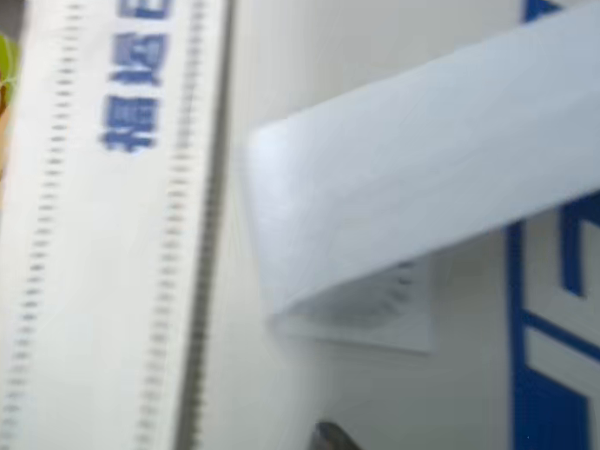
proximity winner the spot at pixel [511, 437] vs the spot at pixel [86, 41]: spot at pixel [86, 41]
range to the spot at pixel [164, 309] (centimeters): 9.9
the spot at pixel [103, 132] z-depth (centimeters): 9.9
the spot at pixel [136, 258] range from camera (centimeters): 9.9
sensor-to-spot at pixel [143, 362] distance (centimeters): 9.9
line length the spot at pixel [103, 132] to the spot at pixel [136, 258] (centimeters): 2.2
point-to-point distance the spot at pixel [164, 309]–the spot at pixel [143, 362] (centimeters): 0.9
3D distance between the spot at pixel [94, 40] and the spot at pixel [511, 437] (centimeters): 9.8
